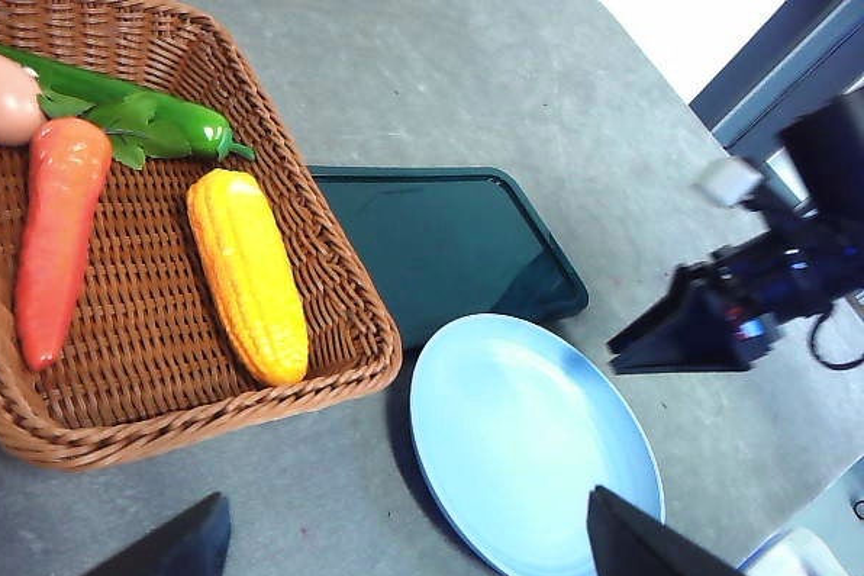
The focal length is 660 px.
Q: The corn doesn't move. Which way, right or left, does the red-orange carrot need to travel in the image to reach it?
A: right
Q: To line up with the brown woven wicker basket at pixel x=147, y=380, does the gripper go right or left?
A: left
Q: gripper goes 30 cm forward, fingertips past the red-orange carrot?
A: yes
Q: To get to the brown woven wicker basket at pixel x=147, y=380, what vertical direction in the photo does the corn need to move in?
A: down
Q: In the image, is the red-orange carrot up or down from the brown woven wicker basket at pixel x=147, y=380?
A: up
